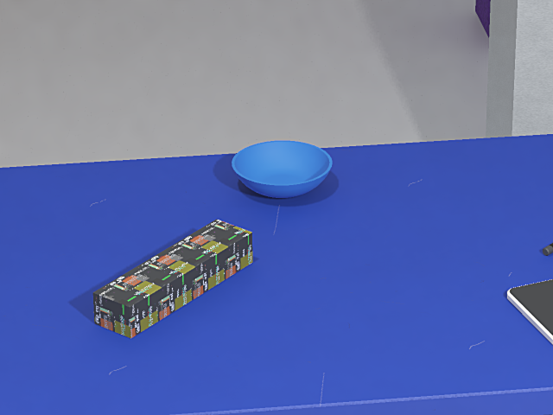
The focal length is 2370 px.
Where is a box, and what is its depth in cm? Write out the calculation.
Location: (172, 278)
Opposite edges: (159, 253), (187, 302)
Span in pixels = sqrt((187 - 159)^2 + (302 - 253)^2) = 56 px
Physical span ≈ 5.6 cm
Distance from the camera = focal length * physical span / span in pixels = 2370 * 5.6 / 56 = 237.0 cm
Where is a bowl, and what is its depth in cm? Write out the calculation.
Location: (282, 168)
Opposite edges: (233, 169), (330, 169)
Span in pixels = 330 - 233 = 97 px
Physical span ≈ 10.3 cm
Distance from the camera = focal length * physical span / span in pixels = 2370 * 10.3 / 97 = 251.7 cm
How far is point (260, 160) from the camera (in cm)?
255.2
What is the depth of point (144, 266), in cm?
230.3
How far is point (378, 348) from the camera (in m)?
2.232
